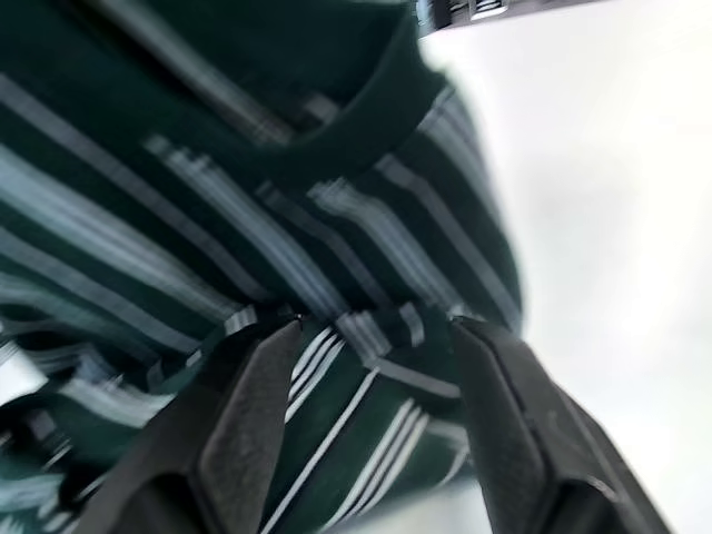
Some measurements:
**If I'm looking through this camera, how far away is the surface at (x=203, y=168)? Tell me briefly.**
Somewhere near 9.8 cm.

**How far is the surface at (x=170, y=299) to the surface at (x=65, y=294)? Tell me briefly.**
It's about 3.2 cm.

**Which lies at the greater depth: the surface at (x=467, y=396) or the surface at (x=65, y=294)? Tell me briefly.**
The surface at (x=65, y=294), by depth.

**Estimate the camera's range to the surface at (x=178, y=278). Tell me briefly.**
Around 11.3 cm.

